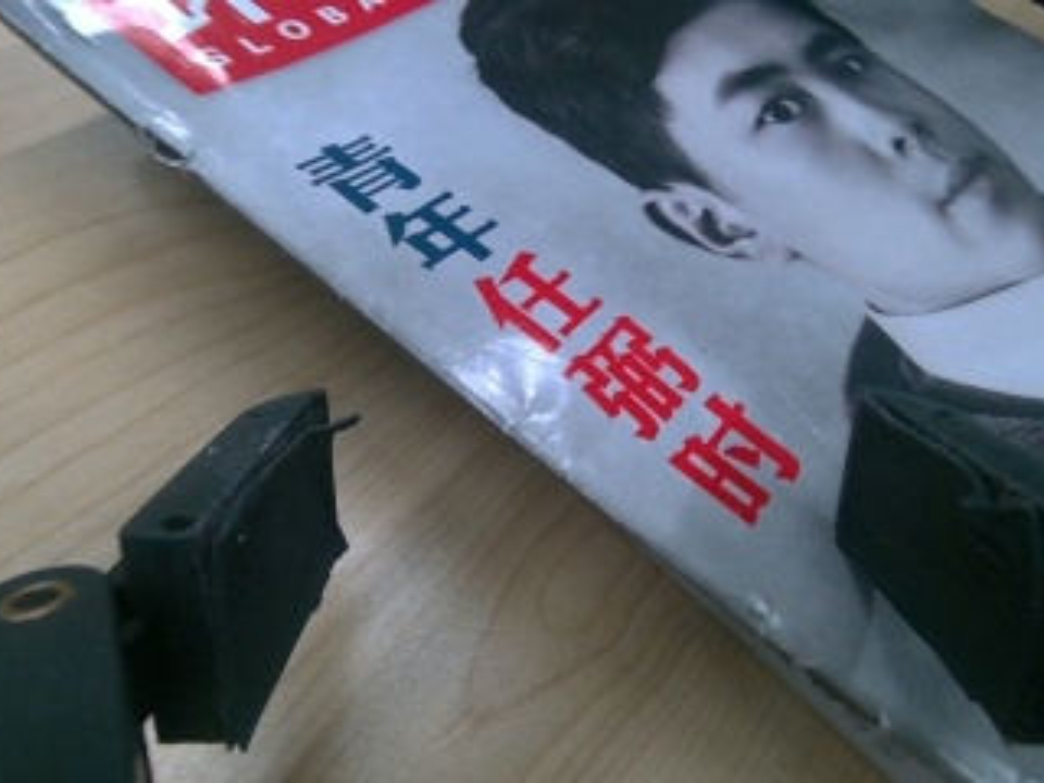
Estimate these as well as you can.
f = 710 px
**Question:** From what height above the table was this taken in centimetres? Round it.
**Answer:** About 12 cm.

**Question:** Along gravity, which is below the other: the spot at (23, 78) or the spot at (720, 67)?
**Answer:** The spot at (23, 78).

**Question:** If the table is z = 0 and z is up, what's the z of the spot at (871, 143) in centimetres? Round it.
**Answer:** About 4 cm.

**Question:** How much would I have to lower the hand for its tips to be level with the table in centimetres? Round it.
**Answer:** About 3 cm.

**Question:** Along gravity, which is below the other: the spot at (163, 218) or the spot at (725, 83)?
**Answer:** The spot at (163, 218).

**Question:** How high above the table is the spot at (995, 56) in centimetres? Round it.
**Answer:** About 4 cm.

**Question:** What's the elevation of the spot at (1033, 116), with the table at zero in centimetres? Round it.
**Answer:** About 4 cm.

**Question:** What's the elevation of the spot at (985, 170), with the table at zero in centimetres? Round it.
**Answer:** About 4 cm.

